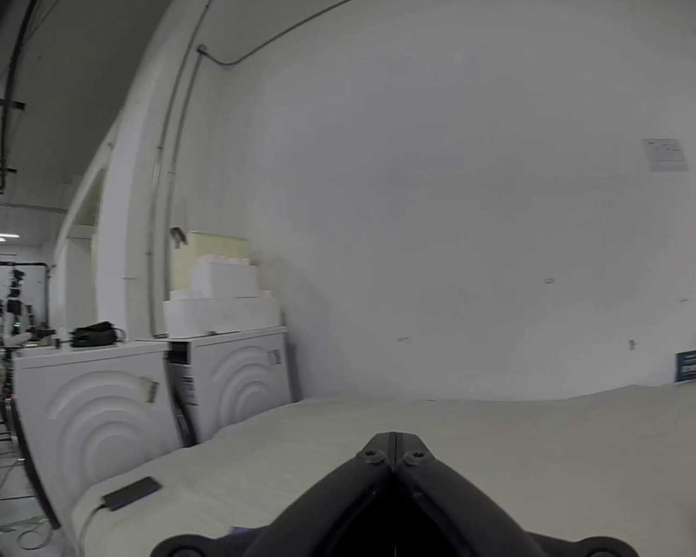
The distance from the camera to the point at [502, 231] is 111.8 cm.
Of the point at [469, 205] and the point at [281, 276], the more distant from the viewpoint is the point at [281, 276].
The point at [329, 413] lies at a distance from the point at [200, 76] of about 271.7 cm.
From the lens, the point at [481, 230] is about 116.5 cm away.
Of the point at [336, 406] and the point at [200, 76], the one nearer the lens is the point at [336, 406].
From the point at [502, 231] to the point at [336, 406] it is 99.5 cm.
